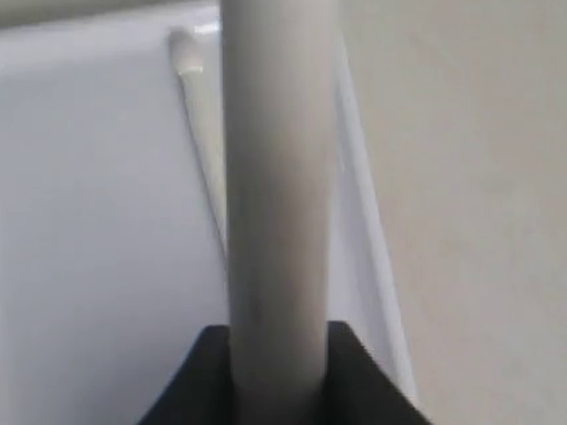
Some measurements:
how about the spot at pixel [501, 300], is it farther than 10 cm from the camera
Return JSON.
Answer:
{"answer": true}
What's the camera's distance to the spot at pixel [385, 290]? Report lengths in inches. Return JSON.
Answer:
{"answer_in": 12.2}
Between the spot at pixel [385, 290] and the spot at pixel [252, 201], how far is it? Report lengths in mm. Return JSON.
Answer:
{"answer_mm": 239}
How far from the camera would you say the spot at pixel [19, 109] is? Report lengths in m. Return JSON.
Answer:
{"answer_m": 0.313}
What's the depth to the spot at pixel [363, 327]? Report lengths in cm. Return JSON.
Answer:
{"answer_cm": 31.2}
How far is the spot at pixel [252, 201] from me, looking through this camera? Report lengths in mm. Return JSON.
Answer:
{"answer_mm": 80}
